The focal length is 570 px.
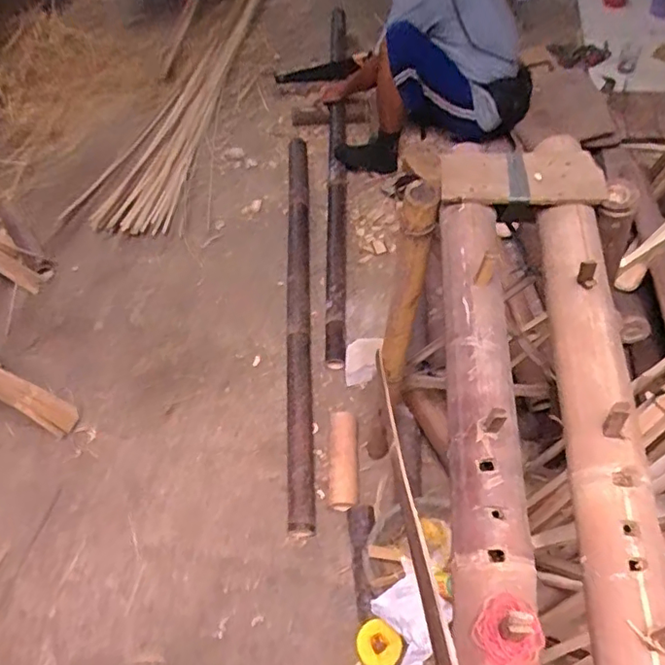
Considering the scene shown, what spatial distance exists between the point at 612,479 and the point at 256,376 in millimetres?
1273

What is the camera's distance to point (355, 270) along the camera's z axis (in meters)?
1.967

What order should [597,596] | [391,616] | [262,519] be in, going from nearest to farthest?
1. [597,596]
2. [391,616]
3. [262,519]

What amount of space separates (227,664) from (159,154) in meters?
2.033

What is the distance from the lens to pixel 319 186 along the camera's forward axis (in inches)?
87.99

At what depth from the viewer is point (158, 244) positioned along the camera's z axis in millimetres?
2020

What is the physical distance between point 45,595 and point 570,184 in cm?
141.0

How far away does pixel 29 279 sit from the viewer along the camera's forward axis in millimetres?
1793

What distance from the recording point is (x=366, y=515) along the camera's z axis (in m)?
1.358

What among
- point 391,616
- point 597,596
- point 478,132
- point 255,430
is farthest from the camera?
point 478,132

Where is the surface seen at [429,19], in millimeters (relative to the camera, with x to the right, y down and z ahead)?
(314, -1013, 1850)

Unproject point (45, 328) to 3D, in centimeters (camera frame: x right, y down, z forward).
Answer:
(-88.0, -1.3, 173.5)

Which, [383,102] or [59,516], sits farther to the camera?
[383,102]

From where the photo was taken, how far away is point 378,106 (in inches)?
86.47

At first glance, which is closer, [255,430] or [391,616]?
[391,616]

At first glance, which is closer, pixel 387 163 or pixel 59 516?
pixel 59 516

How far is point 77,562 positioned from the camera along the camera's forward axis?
134.8cm

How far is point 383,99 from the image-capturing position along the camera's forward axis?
2.142 meters

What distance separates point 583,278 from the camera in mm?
602

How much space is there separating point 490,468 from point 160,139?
2.532m

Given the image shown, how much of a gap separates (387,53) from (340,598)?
5.669 ft

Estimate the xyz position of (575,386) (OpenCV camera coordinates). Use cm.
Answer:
(24.7, 5.5, 57.7)

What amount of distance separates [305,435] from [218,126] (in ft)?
6.069
